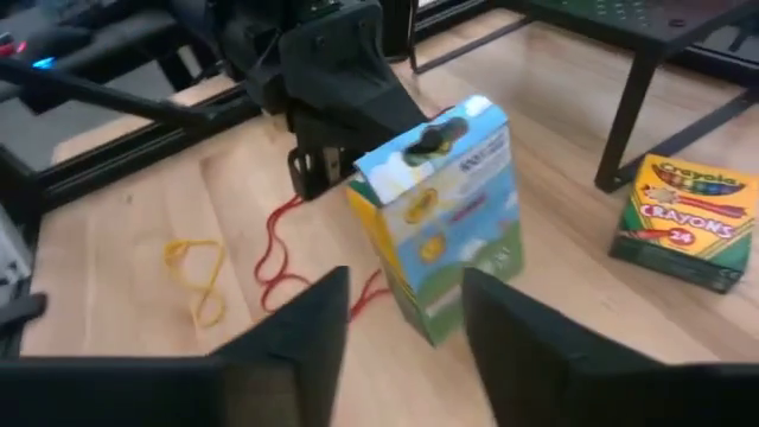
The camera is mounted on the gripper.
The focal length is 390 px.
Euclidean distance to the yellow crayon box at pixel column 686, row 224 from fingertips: 26 centimeters
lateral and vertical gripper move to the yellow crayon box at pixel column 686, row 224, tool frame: right by 21 centimeters; down by 4 centimeters
